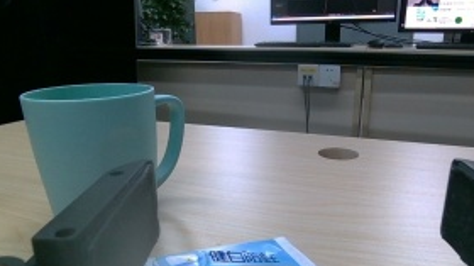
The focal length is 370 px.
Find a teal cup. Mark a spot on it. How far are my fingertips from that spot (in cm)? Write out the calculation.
Where the fingertips would meet: pixel (297, 177), depth ≈ 11.2 cm
Teal cup: pixel (90, 121), depth ≈ 22.6 cm
Ahead = object depth − fingertip depth = 22.6 − 11.2 = 11.4 cm
Right of the fingertips ≈ -11.8 cm
Down from the fingertips ≈ -2.8 cm
Total distance = √(ahead² + right² + down²) = √(11.4² + (-11.8)² + (-2.8)²) = 16.6 cm
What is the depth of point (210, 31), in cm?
260.5
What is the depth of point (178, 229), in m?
0.275
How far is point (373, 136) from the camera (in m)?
1.508
